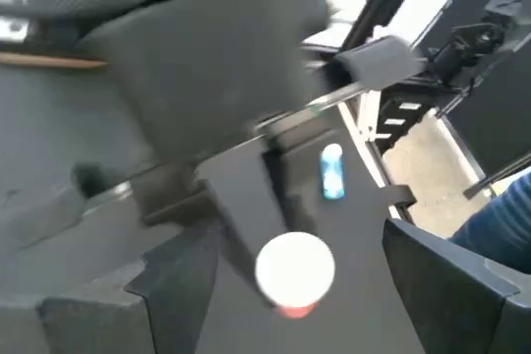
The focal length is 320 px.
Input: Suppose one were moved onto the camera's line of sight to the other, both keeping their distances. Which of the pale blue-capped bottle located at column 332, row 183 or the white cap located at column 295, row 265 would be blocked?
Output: the pale blue-capped bottle
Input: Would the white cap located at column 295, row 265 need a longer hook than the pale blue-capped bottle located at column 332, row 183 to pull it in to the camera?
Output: no
